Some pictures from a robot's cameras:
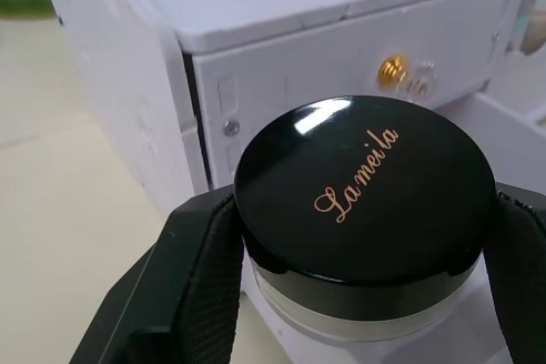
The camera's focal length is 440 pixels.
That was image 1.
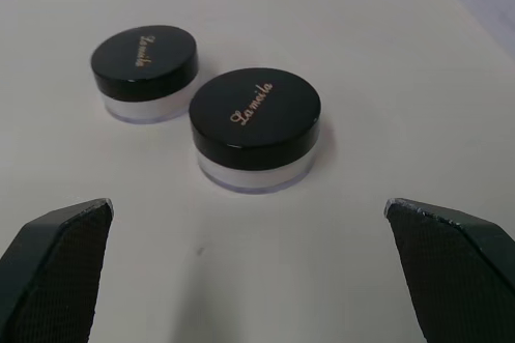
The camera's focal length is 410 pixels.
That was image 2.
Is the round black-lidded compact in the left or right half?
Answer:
left
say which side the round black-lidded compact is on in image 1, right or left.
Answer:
right
